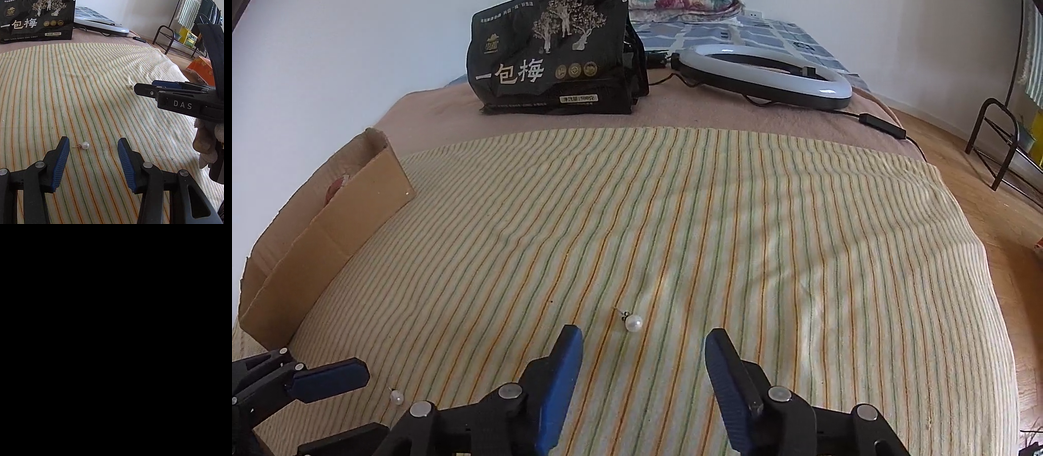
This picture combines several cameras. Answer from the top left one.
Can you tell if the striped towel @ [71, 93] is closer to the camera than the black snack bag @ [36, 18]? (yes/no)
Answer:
Yes.
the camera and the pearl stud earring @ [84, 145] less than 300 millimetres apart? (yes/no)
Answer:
Yes.
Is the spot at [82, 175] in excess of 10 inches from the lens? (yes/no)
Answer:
No.
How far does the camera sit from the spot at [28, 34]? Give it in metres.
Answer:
Maybe 0.246 metres.
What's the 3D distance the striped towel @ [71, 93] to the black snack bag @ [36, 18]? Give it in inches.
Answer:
It's about 10.6 inches.
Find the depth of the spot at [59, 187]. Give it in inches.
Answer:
Looks like 4.1 inches.
